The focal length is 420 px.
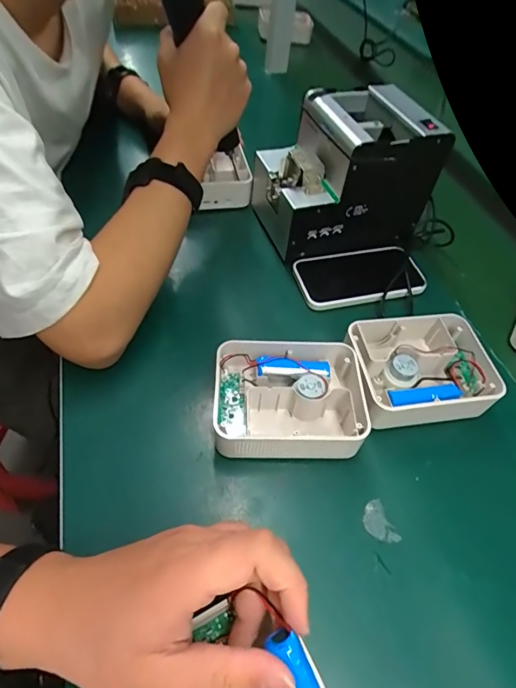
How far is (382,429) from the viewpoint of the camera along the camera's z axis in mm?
381

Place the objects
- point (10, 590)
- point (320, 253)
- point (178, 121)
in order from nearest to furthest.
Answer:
1. point (10, 590)
2. point (178, 121)
3. point (320, 253)

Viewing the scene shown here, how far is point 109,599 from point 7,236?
25.3 centimetres

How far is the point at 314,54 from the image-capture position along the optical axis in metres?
1.022

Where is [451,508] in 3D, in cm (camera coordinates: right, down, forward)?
(16.0, 13.6, 34.8)

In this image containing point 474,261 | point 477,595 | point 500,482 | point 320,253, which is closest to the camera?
point 477,595

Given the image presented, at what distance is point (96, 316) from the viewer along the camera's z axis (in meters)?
0.350

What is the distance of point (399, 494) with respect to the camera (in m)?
0.352

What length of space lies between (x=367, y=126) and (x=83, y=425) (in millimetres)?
431

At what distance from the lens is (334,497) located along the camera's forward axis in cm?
34.3

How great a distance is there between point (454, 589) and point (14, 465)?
0.961 meters

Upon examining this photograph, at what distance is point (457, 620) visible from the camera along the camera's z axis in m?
0.303

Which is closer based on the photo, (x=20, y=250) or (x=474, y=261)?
(x=20, y=250)

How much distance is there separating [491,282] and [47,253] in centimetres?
51.4

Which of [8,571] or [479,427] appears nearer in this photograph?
[8,571]

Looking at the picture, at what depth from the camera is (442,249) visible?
563mm

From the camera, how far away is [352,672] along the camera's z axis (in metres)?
0.281

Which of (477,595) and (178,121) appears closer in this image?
(477,595)

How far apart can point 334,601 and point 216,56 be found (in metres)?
0.485

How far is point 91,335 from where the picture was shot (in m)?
0.356

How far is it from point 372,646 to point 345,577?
4.4 centimetres

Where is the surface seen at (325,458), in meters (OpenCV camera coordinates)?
(0.057, 0.097, 0.357)

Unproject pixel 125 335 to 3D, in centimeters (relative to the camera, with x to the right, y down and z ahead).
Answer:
(-11.9, -0.8, 37.8)
